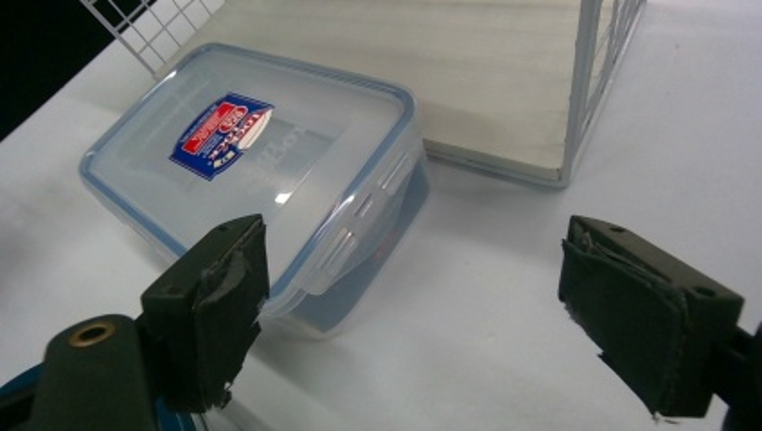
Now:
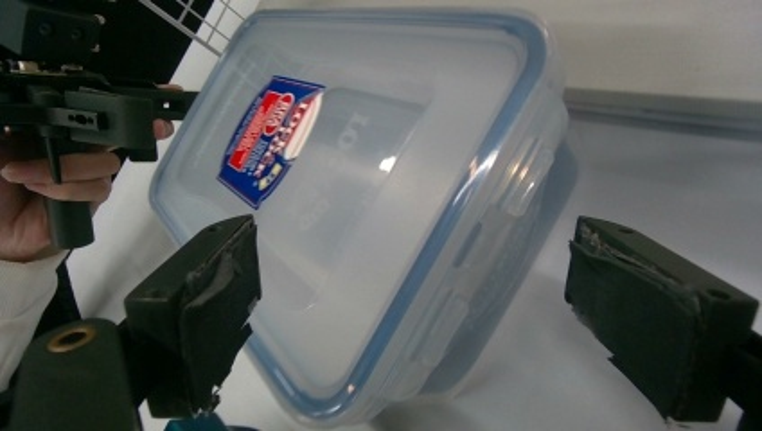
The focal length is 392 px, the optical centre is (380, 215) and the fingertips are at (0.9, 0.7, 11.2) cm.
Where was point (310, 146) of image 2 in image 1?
[259, 142]
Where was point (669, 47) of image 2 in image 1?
[481, 126]
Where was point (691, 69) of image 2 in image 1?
[491, 140]
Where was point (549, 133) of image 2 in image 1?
[412, 151]
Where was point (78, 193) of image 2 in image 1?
out of view
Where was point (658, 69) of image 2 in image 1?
[475, 137]
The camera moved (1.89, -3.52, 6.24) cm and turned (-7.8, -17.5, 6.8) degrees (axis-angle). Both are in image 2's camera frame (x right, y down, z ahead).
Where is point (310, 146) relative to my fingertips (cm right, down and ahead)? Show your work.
Match in image 1: (259, 142)
Lens distortion: small
With the camera's turn undone = (259, 142) rotated by (7.8, 17.5, -6.8) degrees = (370, 98)
Shift in x = 370 - 310 = 60 px
Pixels from centre = 370 - 380 = -10 px
Depth = (focal length * move right - pixels from centre * move ahead) / shift = (392 * 1.89 - (-10) * 6.24) / 60 = (740.88 - (-62.4)) / 60 = 803.28 / 60 = 13.4 cm
Right of the camera = (x - centre x) * depth / focal length = (310 - 380) * 13.4 / 392 = -2.4 cm
Down from the camera = (y - centre y) * depth / focal length = (146 - 215) * 13.4 / 392 = -2.4 cm
Offset = (right, down, depth) - fingertips = (-2.4, -2.4, 13.4) - (0.9, 0.7, 11.2) = (-3.3, -3.1, 2.2) cm
Would closing now pinch that exact spot? no
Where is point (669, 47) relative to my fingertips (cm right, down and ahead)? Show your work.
Match in image 1: (481, 126)
Lens distortion: small
With the camera's turn undone = (481, 126) rotated by (7.8, 17.5, -6.8) degrees = (615, 29)
Shift in x = 615 - 669 = -54 px
Pixels from centre = 615 - 380 = 235 px
Depth = (focal length * move right - pixels from centre * move ahead) / shift = (392 * 1.89 - 235 * 6.24) / (-54) = (740.88 - 1466.4) / (-54) = -725.52 / (-54) = 13.4 cm
Right of the camera = (x - centre x) * depth / focal length = (669 - 380) * 13.4 / 392 = 9.9 cm
Down from the camera = (y - centre y) * depth / focal length = (47 - 215) * 13.4 / 392 = -5.7 cm
Offset = (right, down, depth) - fingertips = (9.9, -5.7, 13.4) - (0.9, 0.7, 11.2) = (9.0, -6.4, 2.2) cm
Would closing now pinch that exact spot? no
